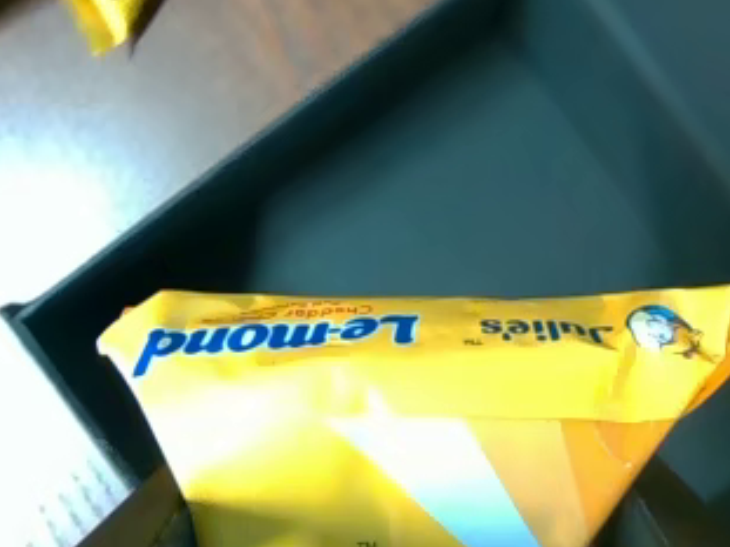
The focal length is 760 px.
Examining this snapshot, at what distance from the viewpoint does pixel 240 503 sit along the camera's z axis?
0.267 ft

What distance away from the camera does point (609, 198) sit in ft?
0.917

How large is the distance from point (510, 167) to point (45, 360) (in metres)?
0.169

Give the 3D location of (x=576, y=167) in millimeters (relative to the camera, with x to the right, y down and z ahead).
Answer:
(79, -40, 279)

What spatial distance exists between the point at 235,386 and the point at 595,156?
22.9 centimetres

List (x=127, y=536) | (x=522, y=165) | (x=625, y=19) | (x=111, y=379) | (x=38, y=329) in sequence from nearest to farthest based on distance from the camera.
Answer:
1. (x=127, y=536)
2. (x=625, y=19)
3. (x=38, y=329)
4. (x=111, y=379)
5. (x=522, y=165)

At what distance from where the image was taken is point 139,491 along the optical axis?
80 millimetres

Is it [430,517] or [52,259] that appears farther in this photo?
[52,259]

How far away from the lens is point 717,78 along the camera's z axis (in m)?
0.206

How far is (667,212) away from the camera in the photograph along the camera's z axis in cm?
25.2

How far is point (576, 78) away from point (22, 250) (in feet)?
0.700

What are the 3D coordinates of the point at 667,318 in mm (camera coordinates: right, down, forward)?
(32, 5, 80)

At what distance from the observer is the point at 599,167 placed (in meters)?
0.279

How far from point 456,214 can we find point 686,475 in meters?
0.130

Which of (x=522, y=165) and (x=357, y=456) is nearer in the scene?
(x=357, y=456)

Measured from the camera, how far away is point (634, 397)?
7.5 centimetres

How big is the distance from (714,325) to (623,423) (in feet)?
0.050

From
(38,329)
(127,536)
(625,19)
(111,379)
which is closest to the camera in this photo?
(127,536)

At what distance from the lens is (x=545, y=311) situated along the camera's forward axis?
0.274 ft

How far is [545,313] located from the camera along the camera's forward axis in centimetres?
8.3

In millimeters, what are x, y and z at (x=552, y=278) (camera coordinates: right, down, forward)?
(70, 2, 282)

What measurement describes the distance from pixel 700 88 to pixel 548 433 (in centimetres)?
16.1

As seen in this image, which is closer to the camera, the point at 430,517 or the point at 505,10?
the point at 430,517
